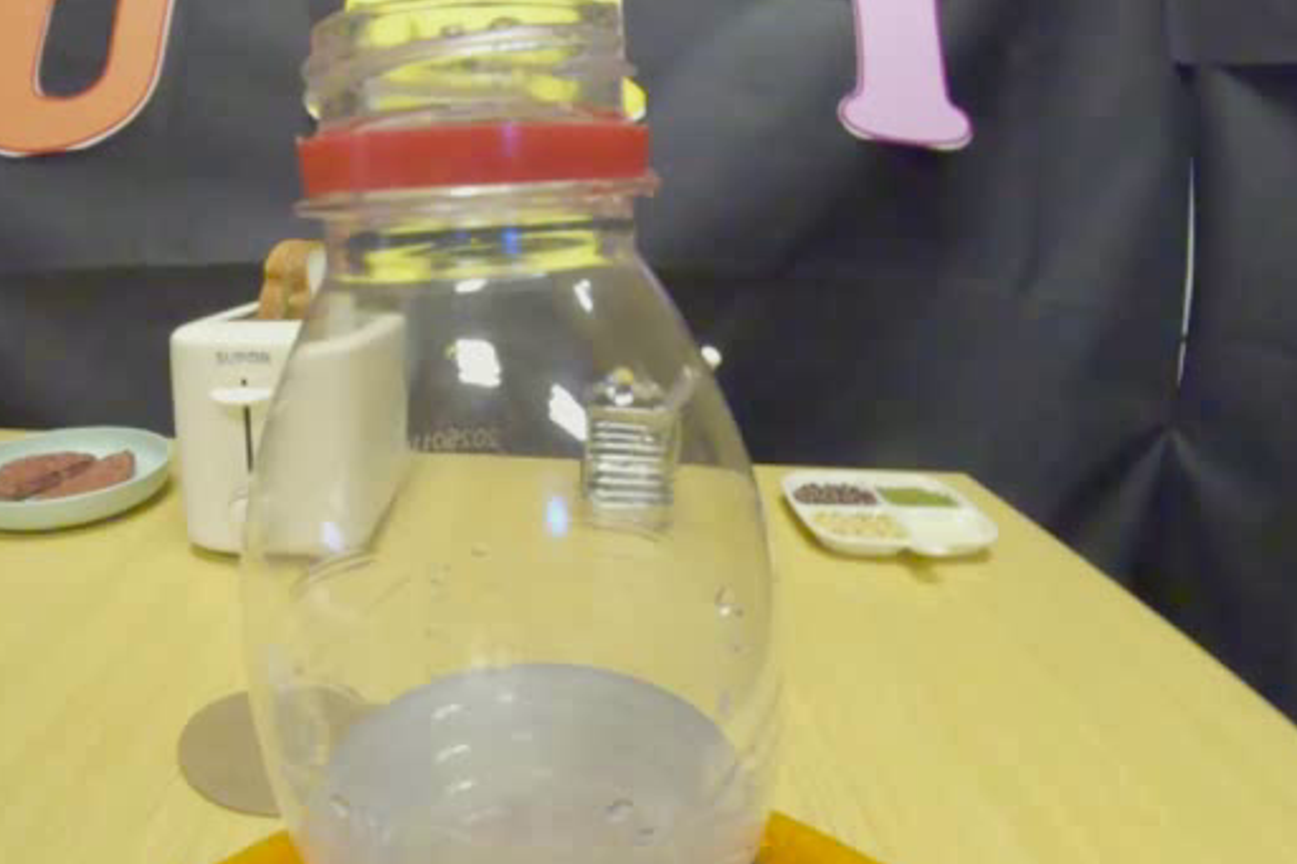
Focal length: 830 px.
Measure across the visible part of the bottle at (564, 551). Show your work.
Physical span: about 5.7 cm
Edge pixels: (243, 570), (766, 540)
Span in the image = sqrt((766 - 243)^2 + (570 - 540)^2) = 524 px
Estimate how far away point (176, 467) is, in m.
0.663
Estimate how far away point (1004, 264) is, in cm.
76.5
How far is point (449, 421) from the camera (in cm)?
7.5
